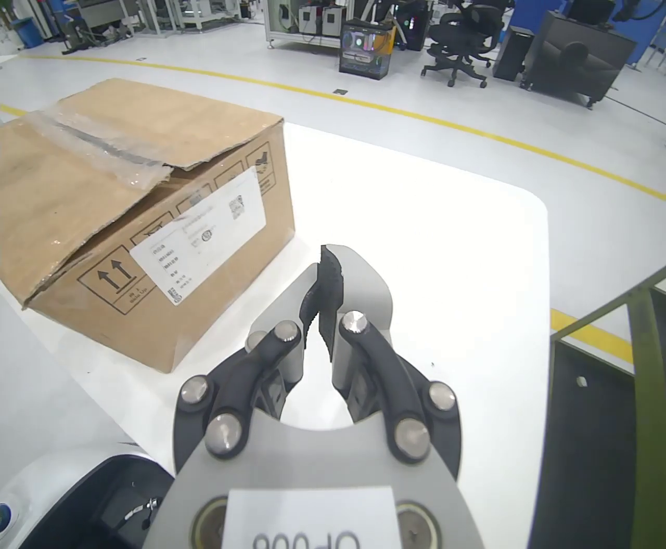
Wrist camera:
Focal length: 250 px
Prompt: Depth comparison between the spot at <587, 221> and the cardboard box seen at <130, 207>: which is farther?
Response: The spot at <587, 221>

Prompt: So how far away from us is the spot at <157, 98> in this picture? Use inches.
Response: 10.7 in

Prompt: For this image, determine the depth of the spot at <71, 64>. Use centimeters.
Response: 277.8 cm

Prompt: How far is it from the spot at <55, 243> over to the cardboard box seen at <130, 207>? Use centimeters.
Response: 4.9 cm

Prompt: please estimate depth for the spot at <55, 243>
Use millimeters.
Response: 148 mm

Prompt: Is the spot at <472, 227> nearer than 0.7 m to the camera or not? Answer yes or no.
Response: Yes

